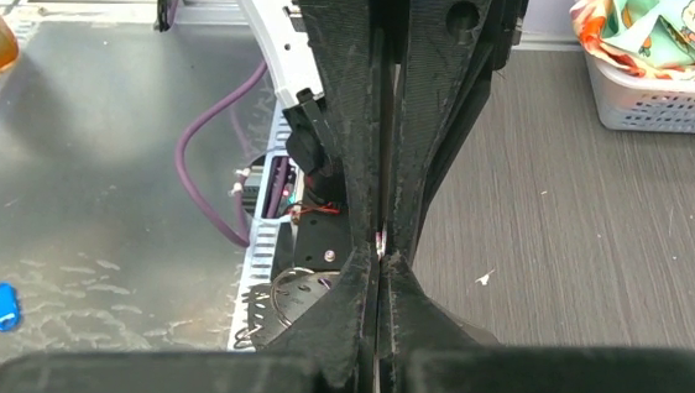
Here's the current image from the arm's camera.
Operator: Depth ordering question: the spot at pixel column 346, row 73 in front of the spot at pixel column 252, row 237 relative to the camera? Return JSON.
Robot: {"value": true}
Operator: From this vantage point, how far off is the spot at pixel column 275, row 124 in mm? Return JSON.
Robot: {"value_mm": 615}
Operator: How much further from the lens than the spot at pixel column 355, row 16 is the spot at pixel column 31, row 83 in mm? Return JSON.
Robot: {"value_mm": 548}
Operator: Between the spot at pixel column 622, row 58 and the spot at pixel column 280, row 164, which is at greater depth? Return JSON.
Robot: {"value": "spot at pixel column 280, row 164"}
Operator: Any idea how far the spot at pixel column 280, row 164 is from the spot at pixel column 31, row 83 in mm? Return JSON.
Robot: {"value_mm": 339}
